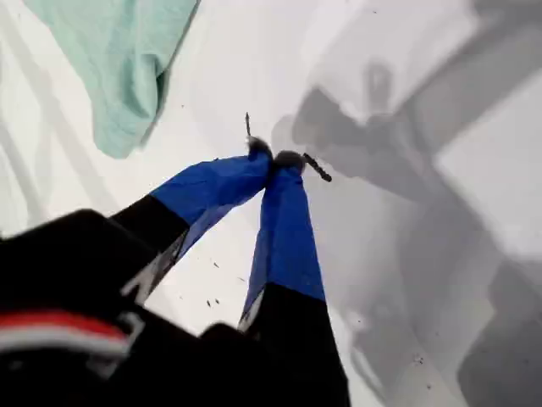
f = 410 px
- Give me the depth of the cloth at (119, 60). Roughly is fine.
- 23 centimetres.
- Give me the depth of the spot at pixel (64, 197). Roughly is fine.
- 36 centimetres.
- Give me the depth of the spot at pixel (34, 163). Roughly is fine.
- 39 centimetres.
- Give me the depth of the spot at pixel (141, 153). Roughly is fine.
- 26 centimetres.
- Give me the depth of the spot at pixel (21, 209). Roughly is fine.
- 45 centimetres.
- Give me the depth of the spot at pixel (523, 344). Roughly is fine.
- 14 centimetres.
